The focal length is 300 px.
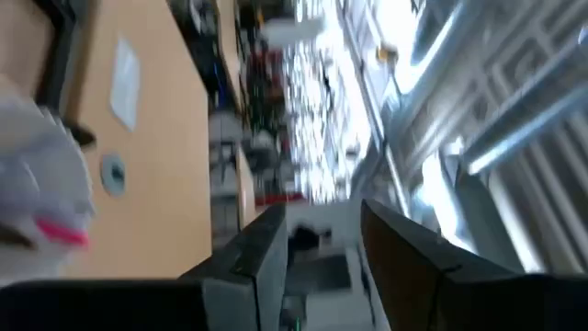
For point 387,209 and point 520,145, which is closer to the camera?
point 387,209

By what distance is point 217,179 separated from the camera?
2946 mm

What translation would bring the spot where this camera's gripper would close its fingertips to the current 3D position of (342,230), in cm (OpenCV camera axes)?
(68.0, 88.5, 409.2)

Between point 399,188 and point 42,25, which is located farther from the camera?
point 399,188

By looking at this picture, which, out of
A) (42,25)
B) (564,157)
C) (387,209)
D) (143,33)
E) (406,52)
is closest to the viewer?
(387,209)

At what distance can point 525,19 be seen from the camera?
232.8cm

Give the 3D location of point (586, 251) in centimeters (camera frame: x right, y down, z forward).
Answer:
(204.6, 59.3, 205.9)

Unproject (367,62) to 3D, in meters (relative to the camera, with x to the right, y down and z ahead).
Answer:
(1.057, -1.485, 4.252)

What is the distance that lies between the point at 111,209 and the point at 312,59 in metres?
4.235

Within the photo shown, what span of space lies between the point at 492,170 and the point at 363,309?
7.431 ft

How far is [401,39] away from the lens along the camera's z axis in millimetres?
3483

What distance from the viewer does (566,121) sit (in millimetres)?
2117

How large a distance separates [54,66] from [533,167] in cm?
301.9

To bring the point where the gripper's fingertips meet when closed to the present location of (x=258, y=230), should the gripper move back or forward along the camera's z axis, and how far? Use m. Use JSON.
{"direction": "back", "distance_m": 0.031}

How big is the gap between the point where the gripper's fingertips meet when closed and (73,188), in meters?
0.220

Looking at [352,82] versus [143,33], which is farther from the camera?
[352,82]

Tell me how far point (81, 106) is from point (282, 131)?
11.547 ft

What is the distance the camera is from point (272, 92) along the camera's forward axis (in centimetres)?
378.2

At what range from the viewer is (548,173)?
226.5 centimetres

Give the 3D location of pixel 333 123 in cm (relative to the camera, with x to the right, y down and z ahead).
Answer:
(60.8, -64.1, 445.9)

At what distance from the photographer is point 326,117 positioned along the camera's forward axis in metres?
4.440

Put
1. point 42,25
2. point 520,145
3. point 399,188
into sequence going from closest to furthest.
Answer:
point 42,25, point 520,145, point 399,188

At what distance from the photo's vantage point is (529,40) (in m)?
2.317

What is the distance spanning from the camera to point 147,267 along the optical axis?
1.947ft

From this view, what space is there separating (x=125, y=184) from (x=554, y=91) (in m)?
2.632

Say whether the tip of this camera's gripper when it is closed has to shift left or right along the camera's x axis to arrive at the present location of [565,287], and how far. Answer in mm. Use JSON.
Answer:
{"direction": "right", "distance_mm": 20}

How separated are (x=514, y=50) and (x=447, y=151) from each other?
1.186 meters
